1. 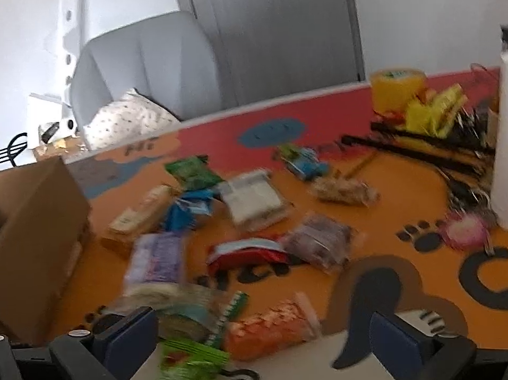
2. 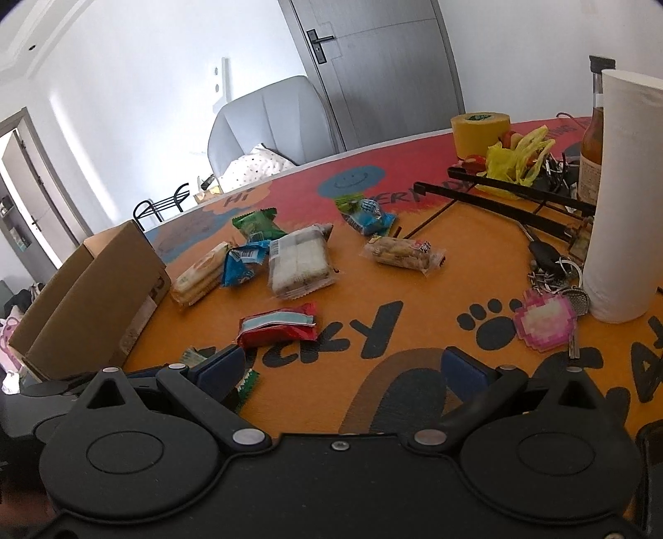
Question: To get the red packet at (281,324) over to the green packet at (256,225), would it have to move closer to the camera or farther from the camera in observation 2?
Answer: farther

